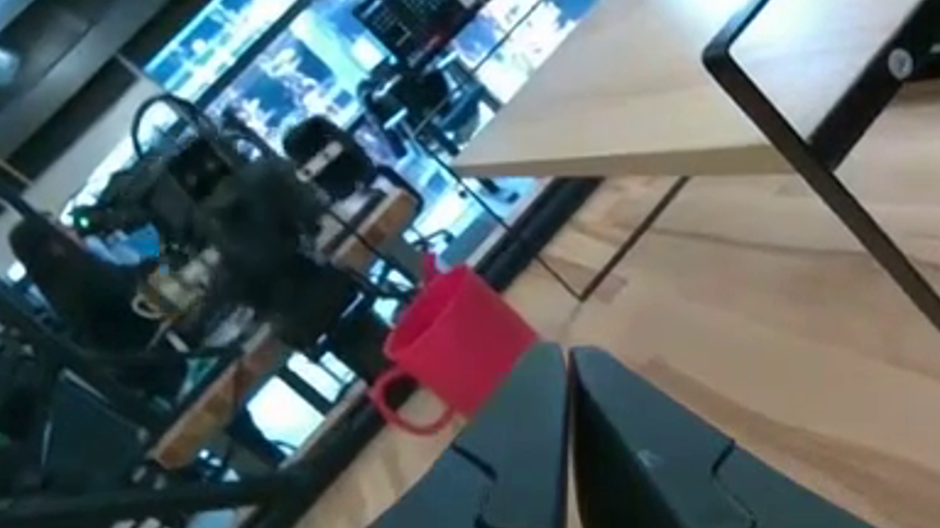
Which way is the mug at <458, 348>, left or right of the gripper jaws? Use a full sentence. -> To bring the tool in line with the mug at <458, 348>, nudge it left.
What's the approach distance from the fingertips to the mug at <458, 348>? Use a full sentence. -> Along the gripper's pointing direction, the mug at <458, 348> lies ahead of the fingertips by 380 millimeters.
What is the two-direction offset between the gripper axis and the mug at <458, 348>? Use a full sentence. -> To center the mug at <458, 348> on the tool axis, the gripper moves 45 millimeters left and 197 millimeters down.
